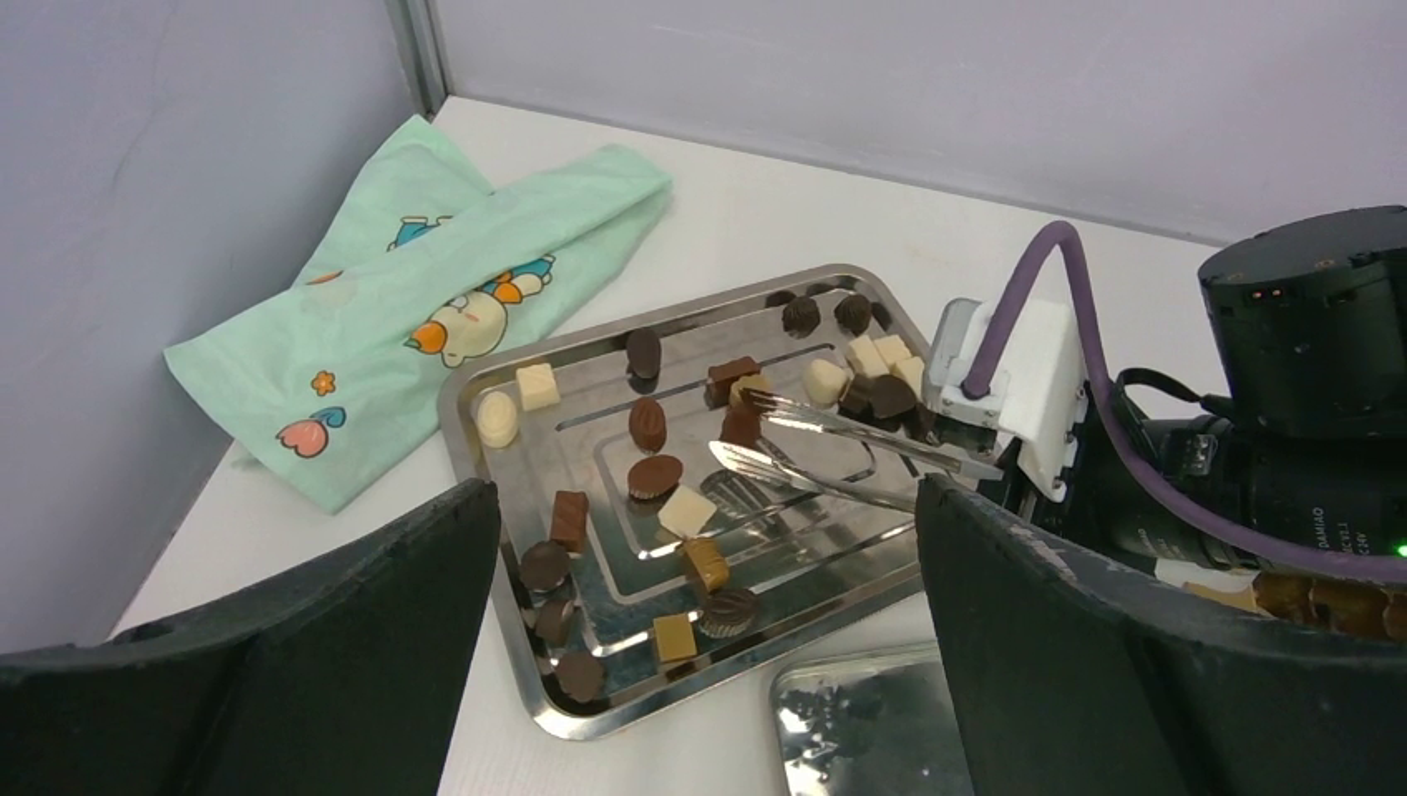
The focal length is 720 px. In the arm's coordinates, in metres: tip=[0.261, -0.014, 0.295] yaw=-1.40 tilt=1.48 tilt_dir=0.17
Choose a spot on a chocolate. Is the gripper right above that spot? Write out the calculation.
Chocolate: pixel (647, 427)
Going straight down, the gripper lands at: (658, 733)
Offset right in the picture ≈ -0.015 m
Offset up in the picture ≈ 0.183 m
Picture right, in the arm's axes = (cos(yaw), sin(yaw)) = (cos(-1.40), sin(-1.40)) = (0.170, -0.985)
Picture up, in the arm's axes = (-sin(yaw), cos(yaw)) = (0.985, 0.170)
Move = offset right * picture right + offset up * picture up = -0.015 * (0.170, -0.985) + 0.183 * (0.985, 0.170) = (0.178, 0.046) m
Goal = tip + move = (0.261, -0.014) + (0.178, 0.046) = (0.439, 0.032) m
Distance to move = sqrt(0.178^2 + 0.046^2) = 0.184 m
Lined up (within 0.02 m)? 0.184 >= 0.02, so no
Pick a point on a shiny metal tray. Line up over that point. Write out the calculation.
Shiny metal tray: pixel (818, 551)
Going straight down, the gripper lands at: (658, 733)
Offset right in the picture ≈ 0.097 m
Offset up in the picture ≈ 0.107 m
Picture right, in the arm's axes = (cos(yaw), sin(yaw)) = (cos(-1.40), sin(-1.40)) = (0.170, -0.985)
Picture up, in the arm's axes = (-sin(yaw), cos(yaw)) = (0.985, 0.170)
Move = offset right * picture right + offset up * picture up = 0.097 * (0.170, -0.985) + 0.107 * (0.985, 0.170) = (0.122, -0.077) m
Goal = tip + move = (0.261, -0.014) + (0.122, -0.077) = (0.383, -0.091) m
Distance to move = sqrt(0.122^2 + (-0.077)^2) = 0.144 m
Already lined up (within 0.02 m)? 0.144 >= 0.02, so no
